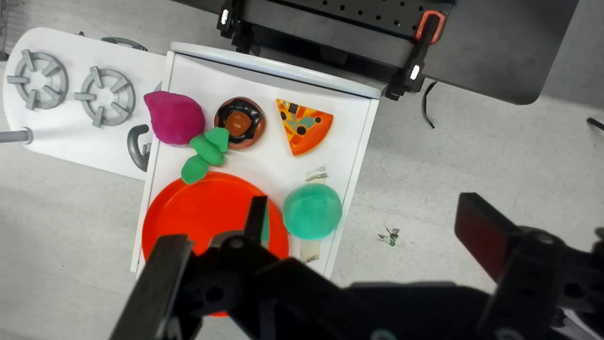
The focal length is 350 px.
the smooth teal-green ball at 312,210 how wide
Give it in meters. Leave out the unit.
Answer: 0.066
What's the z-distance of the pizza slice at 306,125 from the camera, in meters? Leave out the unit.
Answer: 0.397
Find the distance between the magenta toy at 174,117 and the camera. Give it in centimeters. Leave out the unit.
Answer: 38.1
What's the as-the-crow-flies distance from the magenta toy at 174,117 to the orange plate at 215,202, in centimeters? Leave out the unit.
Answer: 11.6
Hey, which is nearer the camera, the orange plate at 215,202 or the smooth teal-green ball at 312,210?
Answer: smooth teal-green ball
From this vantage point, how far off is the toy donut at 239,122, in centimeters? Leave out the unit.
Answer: 39.4
